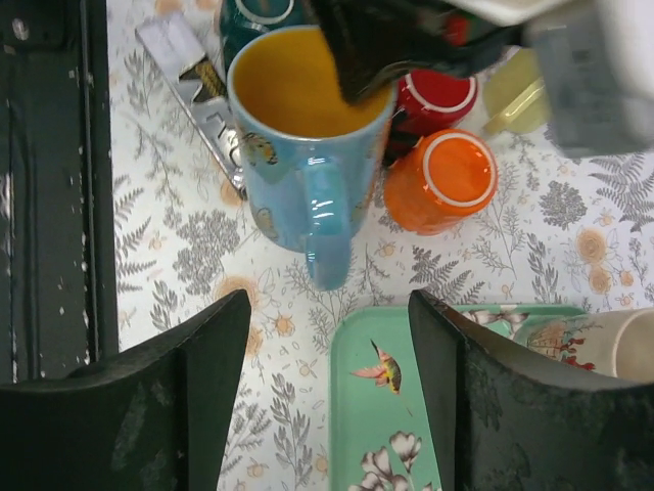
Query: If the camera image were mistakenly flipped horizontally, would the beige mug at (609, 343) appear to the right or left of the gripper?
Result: left
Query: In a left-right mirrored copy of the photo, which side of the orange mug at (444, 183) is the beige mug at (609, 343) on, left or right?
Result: left
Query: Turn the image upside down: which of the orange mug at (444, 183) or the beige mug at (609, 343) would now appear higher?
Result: the beige mug
